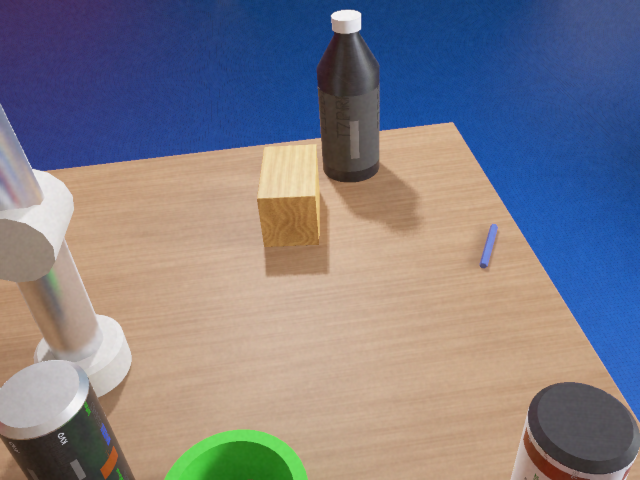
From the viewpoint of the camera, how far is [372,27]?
276.3 centimetres

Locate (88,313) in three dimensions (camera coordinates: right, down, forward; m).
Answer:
(-0.178, 0.057, 0.482)

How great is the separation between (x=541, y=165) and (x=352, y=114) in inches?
52.34

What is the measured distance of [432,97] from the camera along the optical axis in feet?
7.27

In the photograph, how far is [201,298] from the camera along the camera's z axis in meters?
0.59

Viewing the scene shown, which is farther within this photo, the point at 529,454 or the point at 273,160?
the point at 273,160

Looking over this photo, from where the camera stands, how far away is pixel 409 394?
1.609 feet

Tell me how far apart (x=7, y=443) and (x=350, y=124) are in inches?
18.08

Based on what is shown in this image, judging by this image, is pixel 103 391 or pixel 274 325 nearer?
pixel 103 391

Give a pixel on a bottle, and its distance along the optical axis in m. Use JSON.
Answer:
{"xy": [349, 103], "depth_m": 0.660}

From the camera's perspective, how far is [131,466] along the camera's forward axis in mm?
456

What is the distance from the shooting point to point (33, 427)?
12.90 inches

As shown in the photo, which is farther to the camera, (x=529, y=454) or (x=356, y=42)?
(x=356, y=42)

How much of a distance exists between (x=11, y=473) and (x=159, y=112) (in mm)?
1934

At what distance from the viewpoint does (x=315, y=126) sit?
2104mm

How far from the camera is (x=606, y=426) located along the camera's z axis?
1.009 ft

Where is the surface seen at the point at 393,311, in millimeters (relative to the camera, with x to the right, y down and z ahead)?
(66, 64, 561)

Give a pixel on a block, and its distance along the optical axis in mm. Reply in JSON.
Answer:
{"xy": [289, 196], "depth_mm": 602}

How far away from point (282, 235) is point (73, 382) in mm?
311
